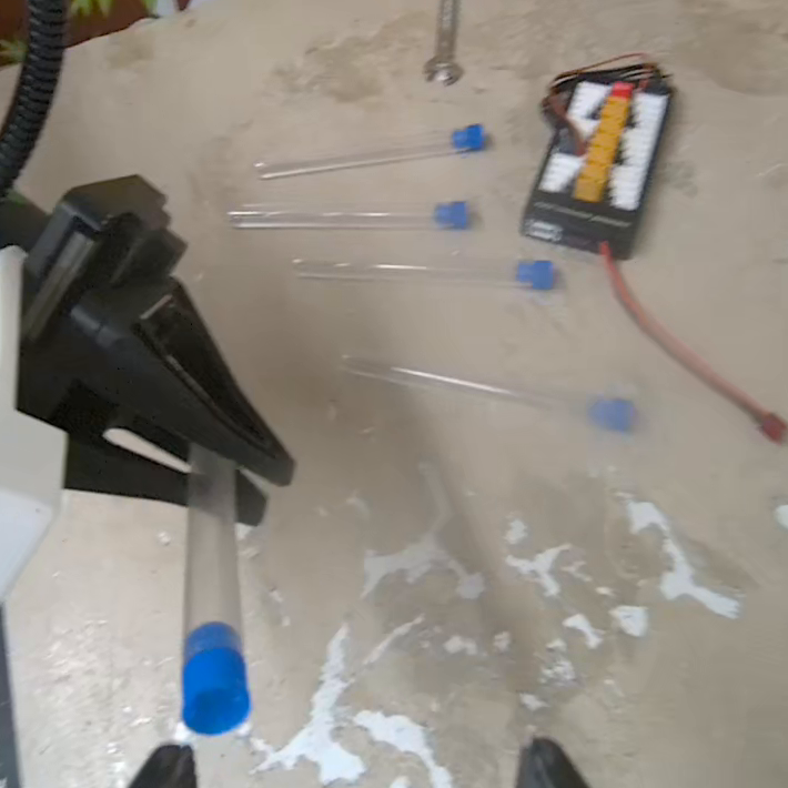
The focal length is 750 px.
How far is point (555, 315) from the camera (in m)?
0.436
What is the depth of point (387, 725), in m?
0.329
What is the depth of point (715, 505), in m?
0.366
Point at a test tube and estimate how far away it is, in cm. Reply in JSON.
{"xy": [470, 138], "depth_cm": 50.6}
